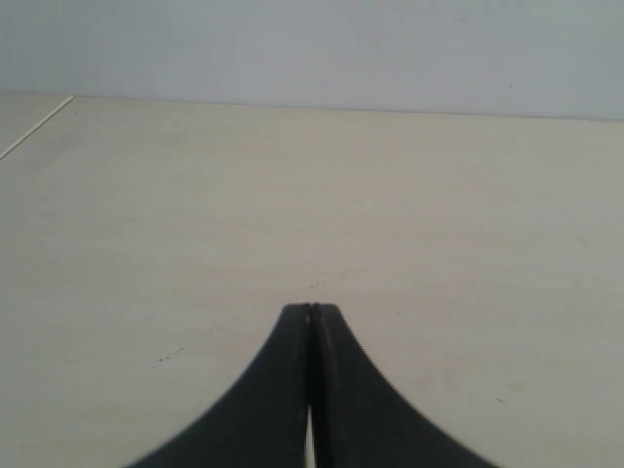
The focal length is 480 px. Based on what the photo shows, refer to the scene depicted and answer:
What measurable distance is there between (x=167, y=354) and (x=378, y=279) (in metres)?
0.17

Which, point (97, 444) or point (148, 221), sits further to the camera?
point (148, 221)

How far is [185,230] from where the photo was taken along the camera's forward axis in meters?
0.44

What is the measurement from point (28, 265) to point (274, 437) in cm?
40.9

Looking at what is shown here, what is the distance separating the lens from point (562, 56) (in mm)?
600

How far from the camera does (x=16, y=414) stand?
293 mm

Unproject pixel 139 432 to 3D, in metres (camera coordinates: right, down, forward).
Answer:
(-0.100, 0.129, 0.284)

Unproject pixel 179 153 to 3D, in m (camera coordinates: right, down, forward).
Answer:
(-0.152, -0.069, 0.560)

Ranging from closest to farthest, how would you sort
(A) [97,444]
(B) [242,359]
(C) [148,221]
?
(A) [97,444] < (B) [242,359] < (C) [148,221]

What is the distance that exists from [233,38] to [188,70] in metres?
0.08

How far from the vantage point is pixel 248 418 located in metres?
0.07

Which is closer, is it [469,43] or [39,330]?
[39,330]

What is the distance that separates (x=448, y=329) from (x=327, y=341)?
0.28 meters

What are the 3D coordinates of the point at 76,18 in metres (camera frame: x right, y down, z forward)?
(-0.298, -0.248, 0.618)

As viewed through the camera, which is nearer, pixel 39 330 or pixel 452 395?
pixel 452 395

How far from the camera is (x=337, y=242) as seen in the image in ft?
1.40

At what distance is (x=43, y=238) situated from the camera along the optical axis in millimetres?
431

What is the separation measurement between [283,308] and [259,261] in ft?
0.19

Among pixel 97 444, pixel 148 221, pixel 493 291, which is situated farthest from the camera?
pixel 148 221

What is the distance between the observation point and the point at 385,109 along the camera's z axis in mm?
662

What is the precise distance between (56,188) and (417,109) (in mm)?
454

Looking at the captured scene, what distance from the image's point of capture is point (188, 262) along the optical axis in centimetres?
40.4

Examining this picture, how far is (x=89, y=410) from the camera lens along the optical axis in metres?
0.29
